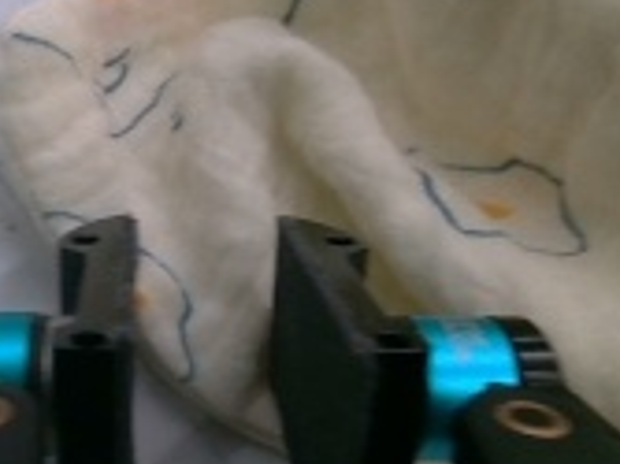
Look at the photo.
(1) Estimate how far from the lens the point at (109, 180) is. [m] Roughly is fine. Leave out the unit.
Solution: 0.10
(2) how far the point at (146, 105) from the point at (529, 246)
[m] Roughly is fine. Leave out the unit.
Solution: 0.06
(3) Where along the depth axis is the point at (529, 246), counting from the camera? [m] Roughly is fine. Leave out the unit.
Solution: 0.12
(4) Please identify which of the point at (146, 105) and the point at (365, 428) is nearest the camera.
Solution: point at (365, 428)
